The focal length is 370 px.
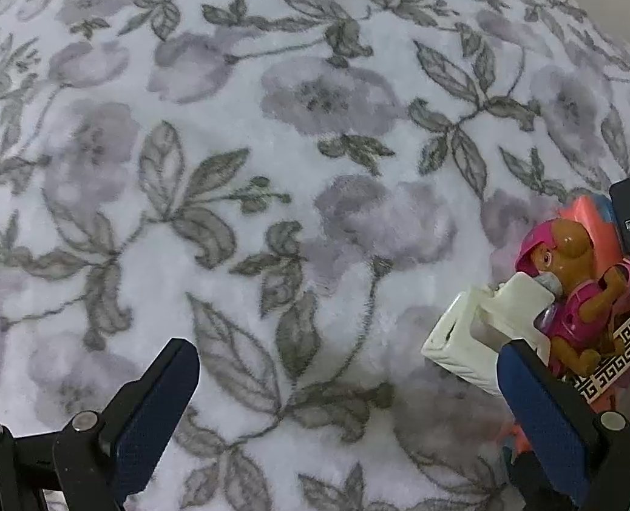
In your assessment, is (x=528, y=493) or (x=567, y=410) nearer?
(x=567, y=410)

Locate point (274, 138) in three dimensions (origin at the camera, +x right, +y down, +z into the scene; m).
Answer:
(-0.021, -0.058, 0.179)

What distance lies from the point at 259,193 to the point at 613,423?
162mm

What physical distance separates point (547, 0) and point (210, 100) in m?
0.32

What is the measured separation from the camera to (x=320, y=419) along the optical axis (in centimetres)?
14.9

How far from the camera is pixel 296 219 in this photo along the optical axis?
17.0cm

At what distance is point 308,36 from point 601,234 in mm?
204

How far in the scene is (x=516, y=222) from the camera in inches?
7.01

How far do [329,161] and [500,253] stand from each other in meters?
0.10

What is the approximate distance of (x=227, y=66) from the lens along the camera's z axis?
18.9cm

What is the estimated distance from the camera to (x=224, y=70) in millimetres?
188

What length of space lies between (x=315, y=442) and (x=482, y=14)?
303mm

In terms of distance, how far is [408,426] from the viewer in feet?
0.49

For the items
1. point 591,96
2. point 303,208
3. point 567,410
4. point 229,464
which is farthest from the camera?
point 591,96

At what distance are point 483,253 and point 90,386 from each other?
20.1 centimetres

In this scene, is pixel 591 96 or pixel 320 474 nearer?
pixel 320 474

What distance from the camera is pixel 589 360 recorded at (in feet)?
0.40

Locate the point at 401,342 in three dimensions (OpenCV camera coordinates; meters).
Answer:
(0.038, 0.039, 0.160)

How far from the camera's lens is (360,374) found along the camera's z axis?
0.509 feet

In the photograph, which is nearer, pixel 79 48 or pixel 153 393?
pixel 153 393

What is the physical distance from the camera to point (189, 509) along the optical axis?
5.26 inches

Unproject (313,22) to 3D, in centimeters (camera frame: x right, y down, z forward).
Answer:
(-0.4, -14.6, 20.2)

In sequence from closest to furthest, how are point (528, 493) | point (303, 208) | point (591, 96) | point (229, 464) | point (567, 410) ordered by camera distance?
point (567, 410)
point (528, 493)
point (229, 464)
point (303, 208)
point (591, 96)
